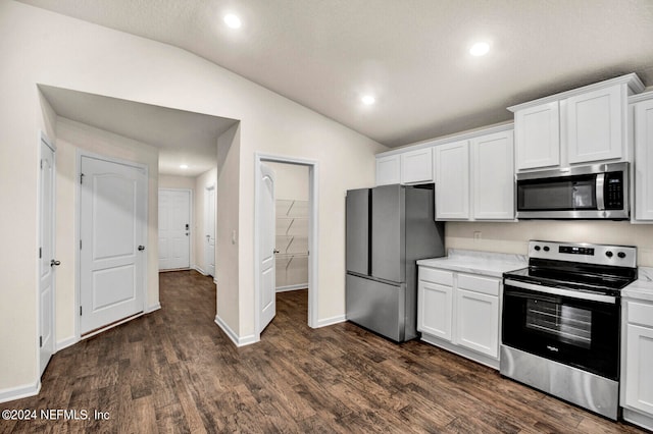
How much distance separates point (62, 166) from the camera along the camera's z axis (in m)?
3.45

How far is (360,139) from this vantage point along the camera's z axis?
175 inches

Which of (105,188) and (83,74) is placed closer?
(83,74)

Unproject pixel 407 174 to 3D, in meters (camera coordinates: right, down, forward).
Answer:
(1.05, -0.55, 4.13)

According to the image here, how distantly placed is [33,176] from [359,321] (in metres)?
3.59

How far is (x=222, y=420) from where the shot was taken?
2.24 meters

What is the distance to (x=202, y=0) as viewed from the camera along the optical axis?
8.06 ft

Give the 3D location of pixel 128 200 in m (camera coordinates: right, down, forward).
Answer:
(-2.68, -0.23, 4.30)

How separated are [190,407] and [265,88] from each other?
3.21 metres

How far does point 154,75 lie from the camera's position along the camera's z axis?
302 centimetres

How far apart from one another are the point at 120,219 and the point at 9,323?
6.25 ft

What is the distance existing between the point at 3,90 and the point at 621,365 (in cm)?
497

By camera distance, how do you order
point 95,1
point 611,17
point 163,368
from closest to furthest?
point 611,17, point 95,1, point 163,368

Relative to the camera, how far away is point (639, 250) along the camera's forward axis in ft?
8.61

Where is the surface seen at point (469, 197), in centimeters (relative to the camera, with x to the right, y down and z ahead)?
(157, -22, 350)

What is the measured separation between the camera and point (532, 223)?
3.28 m

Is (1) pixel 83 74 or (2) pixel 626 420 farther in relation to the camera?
(1) pixel 83 74

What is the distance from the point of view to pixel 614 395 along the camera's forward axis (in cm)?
222

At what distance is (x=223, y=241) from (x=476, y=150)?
10.3 ft

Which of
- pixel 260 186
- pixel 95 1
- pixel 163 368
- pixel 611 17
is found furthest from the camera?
pixel 260 186

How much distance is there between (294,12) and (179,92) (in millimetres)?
1414

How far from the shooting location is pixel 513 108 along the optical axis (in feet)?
9.73

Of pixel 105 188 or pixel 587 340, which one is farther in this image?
pixel 105 188
